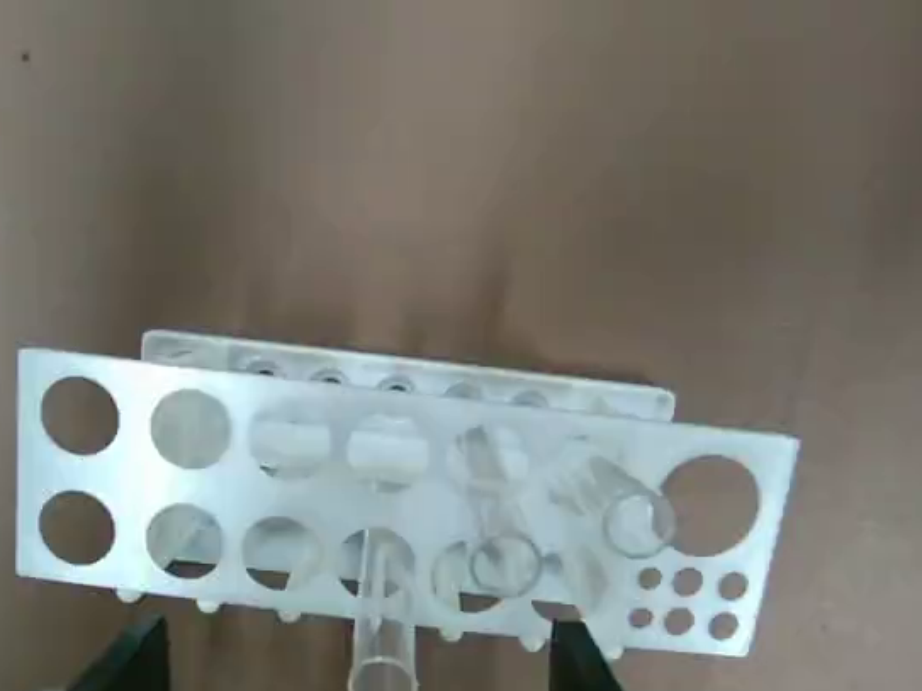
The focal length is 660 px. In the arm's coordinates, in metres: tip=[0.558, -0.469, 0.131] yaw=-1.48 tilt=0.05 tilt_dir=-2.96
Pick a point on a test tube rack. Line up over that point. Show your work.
Test tube rack: pixel (403, 494)
Spot straight below the gripper: (369, 587)
Gap right in the picture ≈ 0.009 m
Gap up in the picture ≈ 0.023 m
Picture right, in the arm's axes = (cos(yaw), sin(yaw)) = (cos(-1.48), sin(-1.48)) = (0.091, -0.996)
Picture up, in the arm's axes = (-sin(yaw), cos(yaw)) = (0.996, 0.091)
Move = gap right · picture right + gap up · picture up = 0.009 · (0.091, -0.996) + 0.023 · (0.996, 0.091) = (0.024, -0.007) m
Goal = tip + move = (0.558, -0.469) + (0.024, -0.007) = (0.582, -0.476) m
Distance to move = √(0.024² + (-0.007)²) = 0.025 m
Already lined up (within 0.02 m)? 0.025 ≥ 0.02, so no
